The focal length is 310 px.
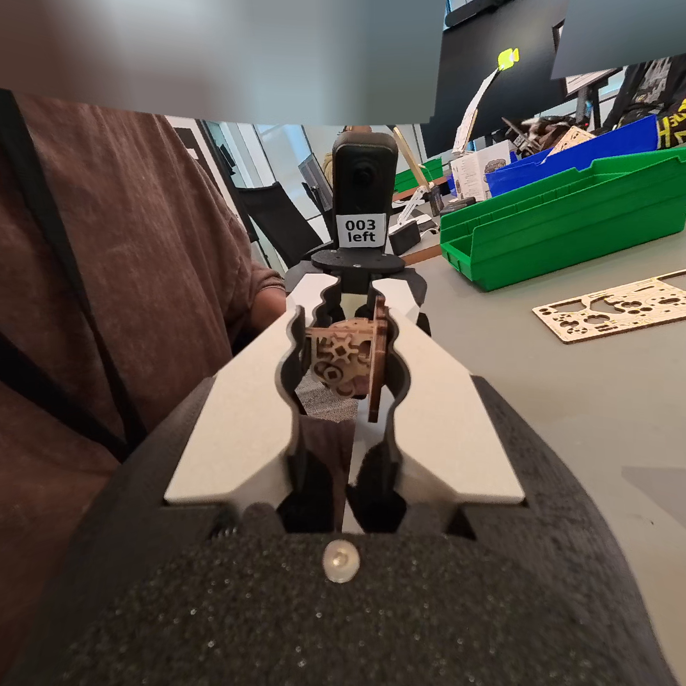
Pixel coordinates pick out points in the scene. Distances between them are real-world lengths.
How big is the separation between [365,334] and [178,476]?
0.088 m

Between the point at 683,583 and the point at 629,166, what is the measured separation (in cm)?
60.7

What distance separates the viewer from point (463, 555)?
0.050 meters

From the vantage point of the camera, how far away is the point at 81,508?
176 mm

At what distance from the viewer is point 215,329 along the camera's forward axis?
309 millimetres

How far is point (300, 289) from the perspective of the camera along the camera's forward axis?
19.4 centimetres

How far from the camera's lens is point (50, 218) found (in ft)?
0.609

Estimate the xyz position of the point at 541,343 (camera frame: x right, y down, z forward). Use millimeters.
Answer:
(207, 1, 324)

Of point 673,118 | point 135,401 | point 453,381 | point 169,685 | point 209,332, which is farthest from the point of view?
point 673,118

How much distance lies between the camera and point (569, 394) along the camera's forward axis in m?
0.252

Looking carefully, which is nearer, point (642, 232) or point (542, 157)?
point (642, 232)

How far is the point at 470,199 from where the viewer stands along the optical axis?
85.7 centimetres

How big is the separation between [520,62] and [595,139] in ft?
10.994

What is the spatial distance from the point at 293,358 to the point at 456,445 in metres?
0.057

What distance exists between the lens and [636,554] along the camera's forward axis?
0.500ft

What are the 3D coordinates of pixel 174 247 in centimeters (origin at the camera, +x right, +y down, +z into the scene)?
(-14.7, -8.3, 27.6)

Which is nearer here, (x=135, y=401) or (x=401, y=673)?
(x=401, y=673)

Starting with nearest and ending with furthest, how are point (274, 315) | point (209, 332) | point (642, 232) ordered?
1. point (209, 332)
2. point (274, 315)
3. point (642, 232)

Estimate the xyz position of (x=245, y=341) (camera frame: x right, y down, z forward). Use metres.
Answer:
(-0.126, -0.001, 0.410)

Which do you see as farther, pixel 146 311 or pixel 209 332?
pixel 209 332

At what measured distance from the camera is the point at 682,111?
0.714 meters

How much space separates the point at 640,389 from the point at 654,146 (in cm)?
82.8

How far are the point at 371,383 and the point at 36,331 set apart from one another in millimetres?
193
